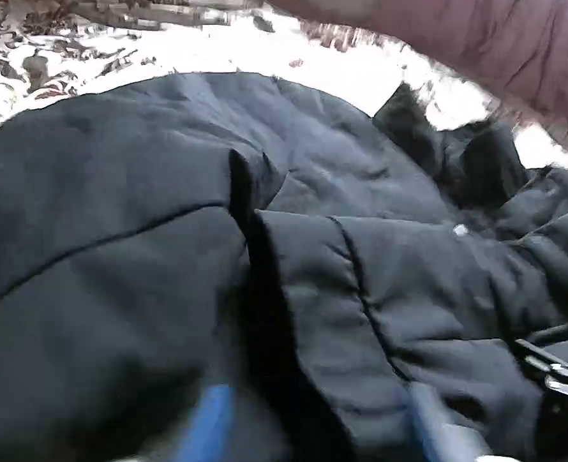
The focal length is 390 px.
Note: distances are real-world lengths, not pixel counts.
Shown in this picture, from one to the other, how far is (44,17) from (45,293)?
0.98m

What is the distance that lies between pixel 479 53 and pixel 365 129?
0.93 m

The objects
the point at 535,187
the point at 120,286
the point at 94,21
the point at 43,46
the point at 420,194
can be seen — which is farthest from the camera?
the point at 94,21

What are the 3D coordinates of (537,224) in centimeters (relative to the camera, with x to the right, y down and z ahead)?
(23.8, -1.4, 31.8)

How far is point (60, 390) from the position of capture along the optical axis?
7.9 cm

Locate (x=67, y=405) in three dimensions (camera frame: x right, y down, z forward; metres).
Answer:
(-0.054, 0.040, 0.079)

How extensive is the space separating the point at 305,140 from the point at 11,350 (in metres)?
0.22

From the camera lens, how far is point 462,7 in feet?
2.97

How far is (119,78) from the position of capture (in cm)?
33.0

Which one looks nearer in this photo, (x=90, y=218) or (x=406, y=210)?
(x=90, y=218)

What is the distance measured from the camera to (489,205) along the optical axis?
13.64 inches

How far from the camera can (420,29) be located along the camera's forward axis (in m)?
0.97

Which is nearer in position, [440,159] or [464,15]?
[440,159]

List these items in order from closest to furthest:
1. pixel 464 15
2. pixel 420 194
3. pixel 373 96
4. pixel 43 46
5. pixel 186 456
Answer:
pixel 186 456, pixel 420 194, pixel 373 96, pixel 43 46, pixel 464 15

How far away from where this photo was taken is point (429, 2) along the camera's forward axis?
0.92m

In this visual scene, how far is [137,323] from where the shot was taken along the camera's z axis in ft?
0.32

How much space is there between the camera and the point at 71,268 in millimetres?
95

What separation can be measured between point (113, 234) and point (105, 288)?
16 millimetres

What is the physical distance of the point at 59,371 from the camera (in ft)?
0.27

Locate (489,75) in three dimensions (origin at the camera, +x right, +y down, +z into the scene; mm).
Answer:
(592, -487, 997)

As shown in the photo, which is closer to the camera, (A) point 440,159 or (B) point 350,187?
(B) point 350,187

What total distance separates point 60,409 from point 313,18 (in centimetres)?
116.4

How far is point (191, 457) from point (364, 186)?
218 mm
